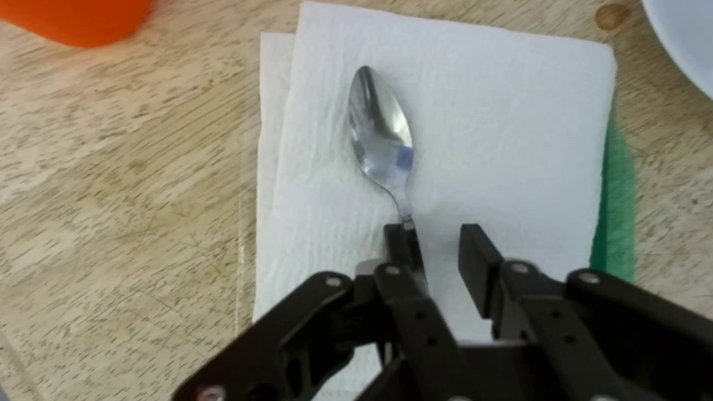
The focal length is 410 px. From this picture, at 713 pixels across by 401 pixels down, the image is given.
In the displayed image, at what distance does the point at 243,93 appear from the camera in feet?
0.606

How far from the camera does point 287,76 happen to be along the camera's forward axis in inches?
7.30

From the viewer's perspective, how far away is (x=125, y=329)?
0.584ft

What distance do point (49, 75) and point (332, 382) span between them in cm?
18.2

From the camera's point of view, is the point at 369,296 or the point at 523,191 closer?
the point at 369,296

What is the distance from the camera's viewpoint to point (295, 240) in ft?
0.579

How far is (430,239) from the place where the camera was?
0.180 m

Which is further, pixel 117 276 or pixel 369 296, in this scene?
pixel 117 276

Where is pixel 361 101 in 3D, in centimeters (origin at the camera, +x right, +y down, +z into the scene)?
(0.1, -4.4, 17.7)

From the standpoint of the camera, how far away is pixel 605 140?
199mm

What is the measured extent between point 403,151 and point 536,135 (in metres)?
0.062

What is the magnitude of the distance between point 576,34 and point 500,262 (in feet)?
0.433

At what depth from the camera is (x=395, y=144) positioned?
17.7 centimetres

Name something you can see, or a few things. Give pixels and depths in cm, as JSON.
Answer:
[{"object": "silver spoon", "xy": [384, 127], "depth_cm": 17.7}, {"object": "napkin", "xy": [501, 111], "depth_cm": 18.4}]

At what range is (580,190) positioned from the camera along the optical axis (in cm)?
18.5

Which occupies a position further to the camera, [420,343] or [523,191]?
[523,191]

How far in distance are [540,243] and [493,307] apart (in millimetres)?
61

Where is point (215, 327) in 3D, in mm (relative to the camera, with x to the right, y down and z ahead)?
(-63, 55, 180)
